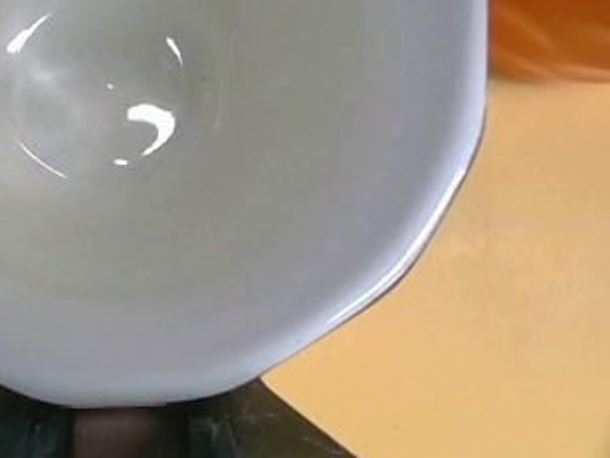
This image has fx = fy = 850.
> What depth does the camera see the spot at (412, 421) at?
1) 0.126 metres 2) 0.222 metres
2
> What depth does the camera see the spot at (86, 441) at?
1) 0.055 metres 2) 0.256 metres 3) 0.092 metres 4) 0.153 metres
3
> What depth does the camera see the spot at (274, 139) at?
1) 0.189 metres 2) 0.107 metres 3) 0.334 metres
2
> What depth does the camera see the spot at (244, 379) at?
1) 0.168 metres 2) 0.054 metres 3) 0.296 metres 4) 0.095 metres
4
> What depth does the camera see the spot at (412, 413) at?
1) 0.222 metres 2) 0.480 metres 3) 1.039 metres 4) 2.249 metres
1
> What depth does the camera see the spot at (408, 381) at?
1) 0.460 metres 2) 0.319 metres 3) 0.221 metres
3
